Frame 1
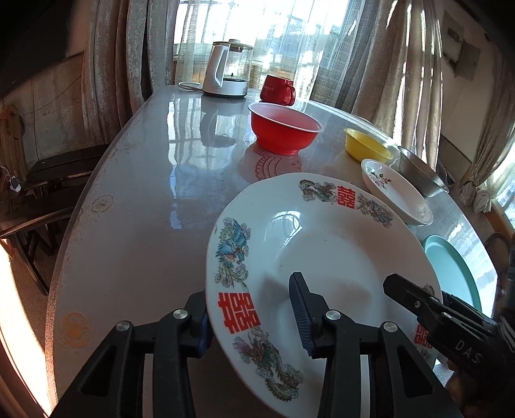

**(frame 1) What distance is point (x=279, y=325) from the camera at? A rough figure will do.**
Its depth is about 0.10 meters.

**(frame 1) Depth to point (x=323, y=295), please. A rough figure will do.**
Around 0.13 meters.

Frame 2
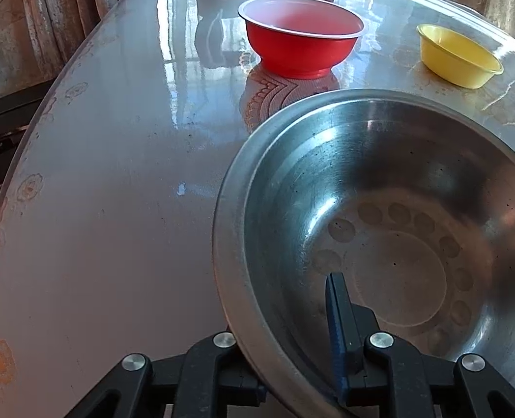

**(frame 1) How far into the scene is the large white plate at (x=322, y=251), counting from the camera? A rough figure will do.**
Estimated at 0.15 meters.

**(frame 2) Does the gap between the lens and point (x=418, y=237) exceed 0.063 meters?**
Yes.

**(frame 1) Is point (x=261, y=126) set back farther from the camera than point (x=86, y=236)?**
Yes.

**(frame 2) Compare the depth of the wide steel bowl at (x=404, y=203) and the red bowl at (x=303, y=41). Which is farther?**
The red bowl is deeper.

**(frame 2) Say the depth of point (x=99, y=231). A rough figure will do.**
Maybe 0.16 meters.

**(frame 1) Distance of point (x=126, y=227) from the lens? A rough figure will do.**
That's 0.14 meters.

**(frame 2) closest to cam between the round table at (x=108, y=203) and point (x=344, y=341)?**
That would be point (x=344, y=341).

